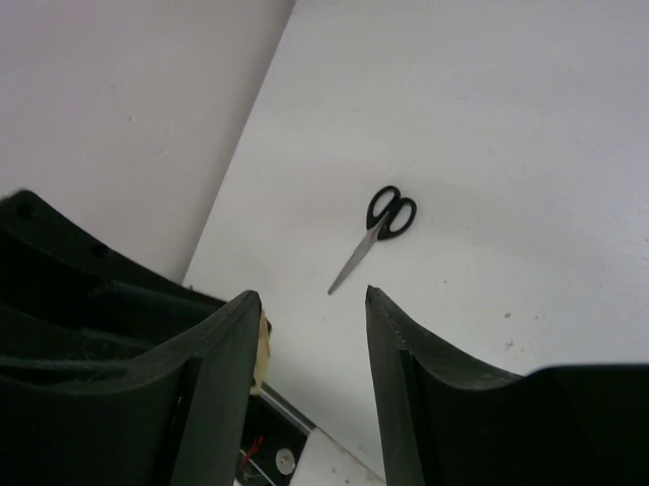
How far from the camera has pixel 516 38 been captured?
17.23 inches

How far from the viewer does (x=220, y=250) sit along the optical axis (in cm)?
67.1

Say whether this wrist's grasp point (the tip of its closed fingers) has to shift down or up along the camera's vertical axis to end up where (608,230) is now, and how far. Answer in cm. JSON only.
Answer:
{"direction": "up", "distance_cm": 3.3}

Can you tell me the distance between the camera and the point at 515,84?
16.76 inches

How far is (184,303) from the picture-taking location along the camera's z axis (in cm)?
16.9

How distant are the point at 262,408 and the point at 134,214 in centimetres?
37.3

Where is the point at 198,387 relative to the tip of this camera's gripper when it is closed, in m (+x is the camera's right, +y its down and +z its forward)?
(-0.021, 0.009, -0.069)

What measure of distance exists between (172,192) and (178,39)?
24.4 centimetres

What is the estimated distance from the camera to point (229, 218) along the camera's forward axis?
0.679 metres

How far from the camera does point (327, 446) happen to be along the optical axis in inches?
17.98

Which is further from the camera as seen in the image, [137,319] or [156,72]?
[156,72]

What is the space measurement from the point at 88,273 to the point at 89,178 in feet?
1.673

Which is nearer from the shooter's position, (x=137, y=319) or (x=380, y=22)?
(x=137, y=319)

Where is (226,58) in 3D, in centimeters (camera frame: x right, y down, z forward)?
(-17.3, -32.6, 69.0)

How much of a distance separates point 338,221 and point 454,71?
0.231 meters

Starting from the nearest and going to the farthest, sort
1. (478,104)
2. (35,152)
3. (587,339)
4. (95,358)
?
(95,358) → (587,339) → (478,104) → (35,152)

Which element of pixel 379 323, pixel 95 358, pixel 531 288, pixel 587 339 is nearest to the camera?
pixel 379 323

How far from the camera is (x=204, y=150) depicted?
706 millimetres

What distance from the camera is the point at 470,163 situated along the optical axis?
0.436m

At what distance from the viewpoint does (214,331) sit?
0.101 metres

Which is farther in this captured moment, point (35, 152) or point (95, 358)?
point (35, 152)

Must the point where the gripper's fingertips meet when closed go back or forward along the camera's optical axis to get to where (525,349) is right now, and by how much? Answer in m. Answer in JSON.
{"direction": "forward", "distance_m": 0.210}

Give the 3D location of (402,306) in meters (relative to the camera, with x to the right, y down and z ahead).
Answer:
(0.084, 0.067, 0.445)

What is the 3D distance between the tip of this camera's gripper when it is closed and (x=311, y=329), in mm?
375

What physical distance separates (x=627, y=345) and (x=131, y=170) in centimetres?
66.2

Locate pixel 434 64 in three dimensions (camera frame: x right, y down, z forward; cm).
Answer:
(13.5, -22.7, 49.7)

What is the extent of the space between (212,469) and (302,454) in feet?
1.417
